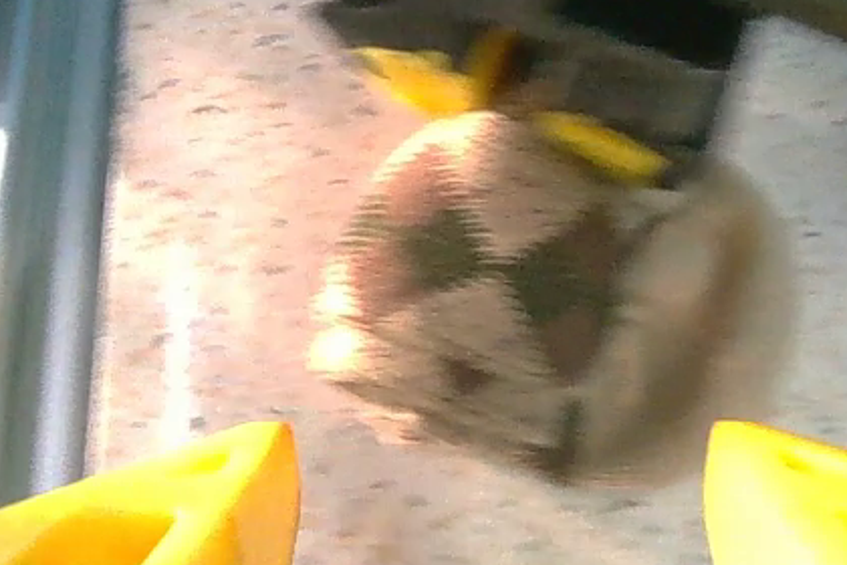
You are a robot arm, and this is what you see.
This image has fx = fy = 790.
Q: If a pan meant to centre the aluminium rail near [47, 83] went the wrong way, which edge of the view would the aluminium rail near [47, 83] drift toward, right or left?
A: Left
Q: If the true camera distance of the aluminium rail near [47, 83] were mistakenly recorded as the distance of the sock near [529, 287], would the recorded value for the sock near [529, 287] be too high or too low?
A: Too high
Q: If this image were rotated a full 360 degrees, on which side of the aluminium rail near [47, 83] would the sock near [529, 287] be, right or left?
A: Right
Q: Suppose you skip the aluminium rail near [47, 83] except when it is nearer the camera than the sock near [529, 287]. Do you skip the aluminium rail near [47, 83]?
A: Yes
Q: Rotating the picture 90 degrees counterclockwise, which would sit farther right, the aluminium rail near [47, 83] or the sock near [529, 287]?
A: The sock
